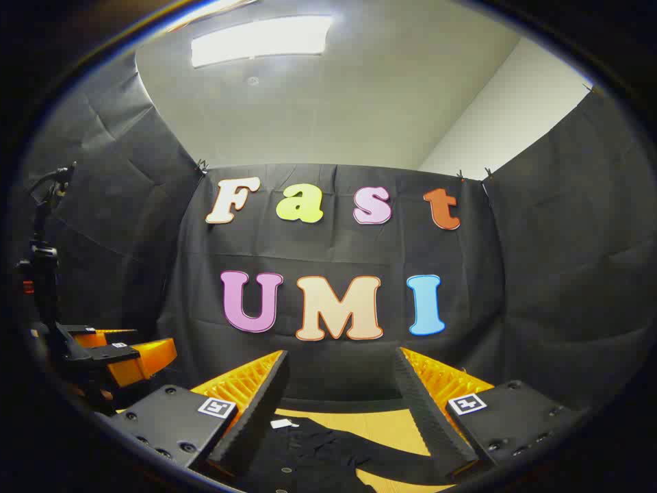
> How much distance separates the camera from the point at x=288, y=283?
The point at x=288, y=283 appears at a camera distance of 18.3 inches.
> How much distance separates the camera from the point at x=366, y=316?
The point at x=366, y=316 appears at a camera distance of 18.6 inches.
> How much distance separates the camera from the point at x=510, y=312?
The point at x=510, y=312 appears at a camera distance of 21.6 inches.
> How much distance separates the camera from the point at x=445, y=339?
The point at x=445, y=339 appears at a camera distance of 19.4 inches.
